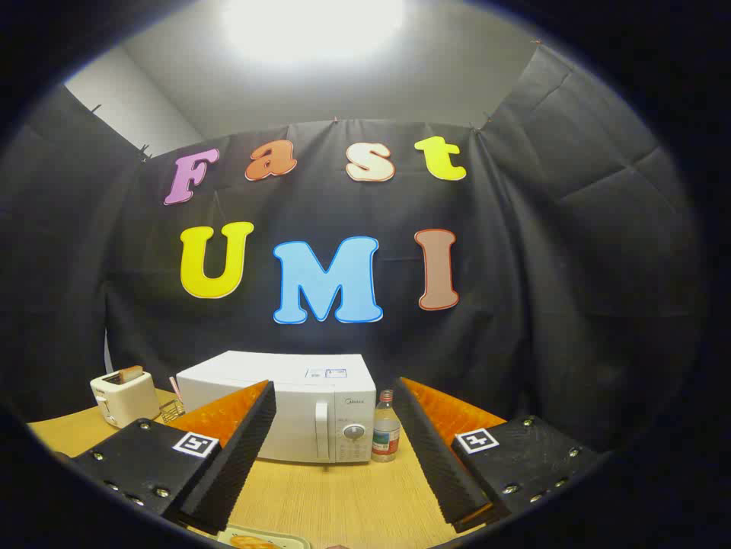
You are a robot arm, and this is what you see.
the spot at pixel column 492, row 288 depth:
0.766 m
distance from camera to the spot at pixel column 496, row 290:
0.761 m
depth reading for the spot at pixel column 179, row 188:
0.826 m
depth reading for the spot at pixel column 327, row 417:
0.362 m
